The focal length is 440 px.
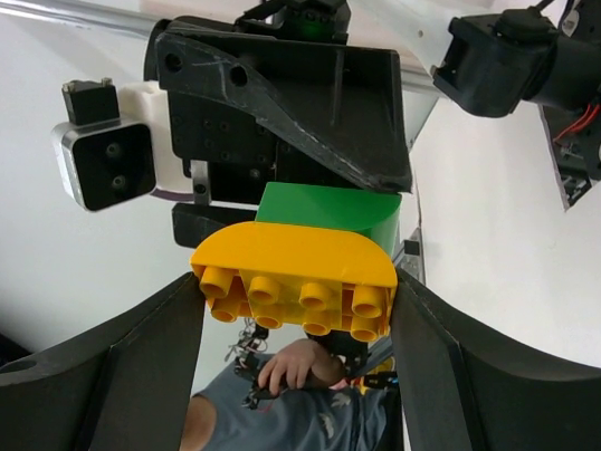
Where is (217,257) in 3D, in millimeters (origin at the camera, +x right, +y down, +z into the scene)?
(-26, 10, 138)

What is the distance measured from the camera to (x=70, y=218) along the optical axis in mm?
1193

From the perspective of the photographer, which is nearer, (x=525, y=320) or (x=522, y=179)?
(x=525, y=320)

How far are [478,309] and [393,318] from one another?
0.484 metres

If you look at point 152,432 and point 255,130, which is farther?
point 255,130

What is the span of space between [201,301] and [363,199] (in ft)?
0.211

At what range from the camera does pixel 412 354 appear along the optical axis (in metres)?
0.112

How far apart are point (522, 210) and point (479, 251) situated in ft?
0.338

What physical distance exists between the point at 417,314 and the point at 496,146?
0.549 meters

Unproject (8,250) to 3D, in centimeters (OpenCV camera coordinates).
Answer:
(-89.3, 7.7, 136.2)

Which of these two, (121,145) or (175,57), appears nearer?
(175,57)

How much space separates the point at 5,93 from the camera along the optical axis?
2.766ft

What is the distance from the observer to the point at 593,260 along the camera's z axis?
37.7cm

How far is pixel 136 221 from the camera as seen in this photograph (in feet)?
3.899

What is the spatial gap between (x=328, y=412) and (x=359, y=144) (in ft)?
3.570

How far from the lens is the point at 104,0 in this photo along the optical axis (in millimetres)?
719

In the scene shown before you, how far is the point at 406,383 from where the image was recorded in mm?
120

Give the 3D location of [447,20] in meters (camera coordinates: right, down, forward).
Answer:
(0.132, -0.184, 0.388)

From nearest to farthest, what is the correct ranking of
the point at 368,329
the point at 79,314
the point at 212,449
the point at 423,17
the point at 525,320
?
1. the point at 368,329
2. the point at 423,17
3. the point at 525,320
4. the point at 212,449
5. the point at 79,314

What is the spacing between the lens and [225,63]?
6.85 inches

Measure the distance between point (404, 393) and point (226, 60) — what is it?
136mm

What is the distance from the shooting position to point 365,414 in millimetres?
1124

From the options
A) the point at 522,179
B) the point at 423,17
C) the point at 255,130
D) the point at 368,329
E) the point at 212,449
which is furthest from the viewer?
the point at 212,449
